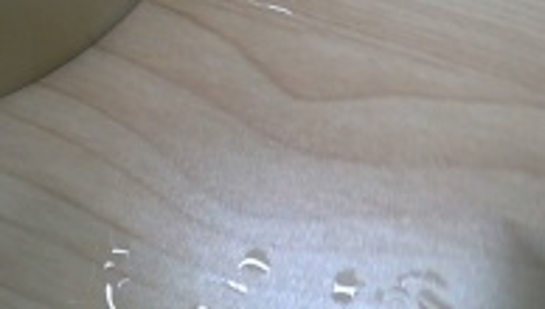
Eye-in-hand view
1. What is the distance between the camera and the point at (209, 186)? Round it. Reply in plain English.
From where the picture was taken, the point at (209, 186) is about 11 centimetres away.
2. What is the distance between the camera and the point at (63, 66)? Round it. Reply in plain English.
From where the picture was taken, the point at (63, 66) is about 12 centimetres away.
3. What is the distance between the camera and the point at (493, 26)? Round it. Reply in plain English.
From where the picture was taken, the point at (493, 26) is about 13 centimetres away.
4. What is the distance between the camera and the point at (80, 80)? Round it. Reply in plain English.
From where the picture was taken, the point at (80, 80) is about 12 centimetres away.
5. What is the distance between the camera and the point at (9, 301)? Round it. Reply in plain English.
From where the picture was taken, the point at (9, 301) is about 10 centimetres away.
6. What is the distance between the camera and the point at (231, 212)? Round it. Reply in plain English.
From where the picture was taken, the point at (231, 212) is about 11 centimetres away.
